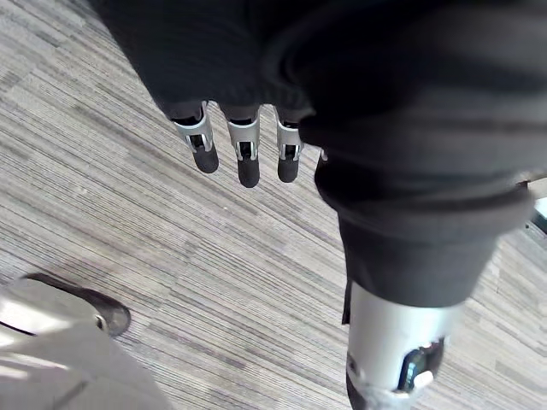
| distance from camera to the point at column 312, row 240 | 0.624 meters |
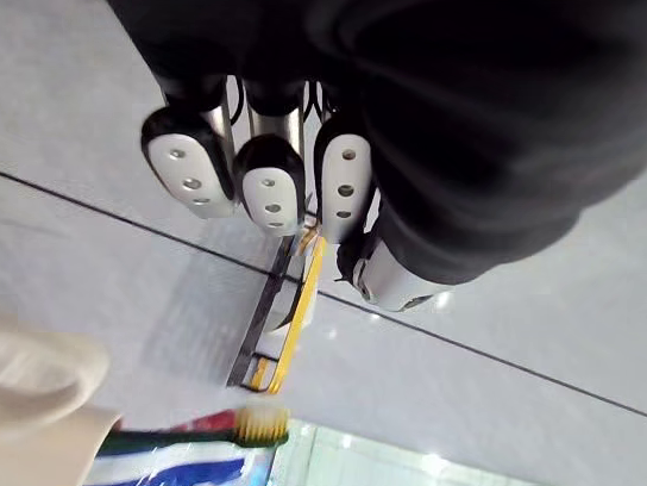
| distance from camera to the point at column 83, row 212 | 0.507 meters |
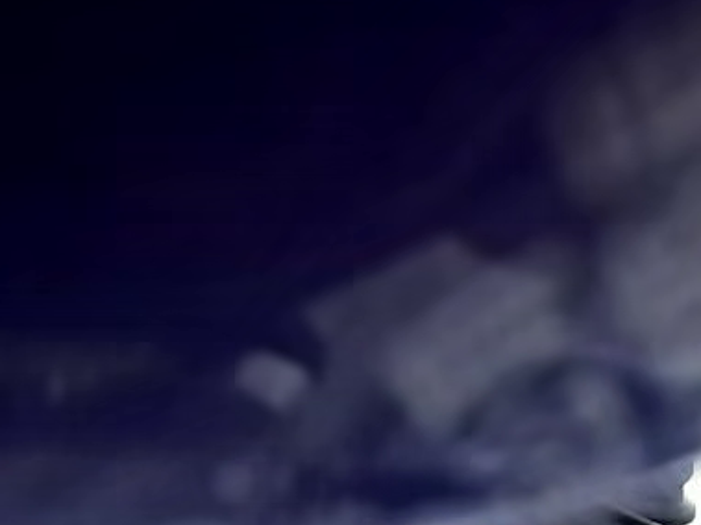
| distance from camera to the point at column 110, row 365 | 0.088 meters |
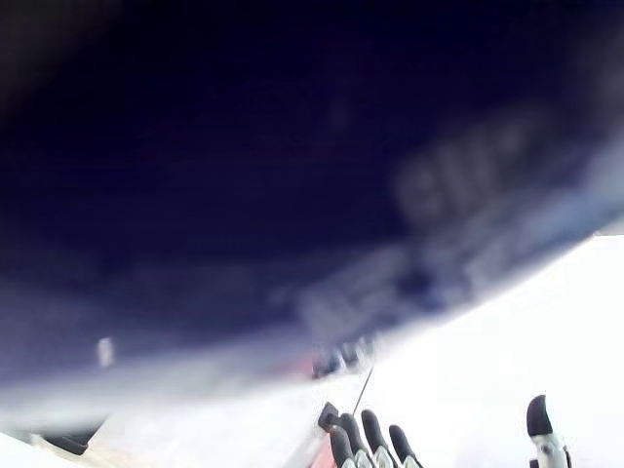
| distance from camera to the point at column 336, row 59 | 0.097 meters |
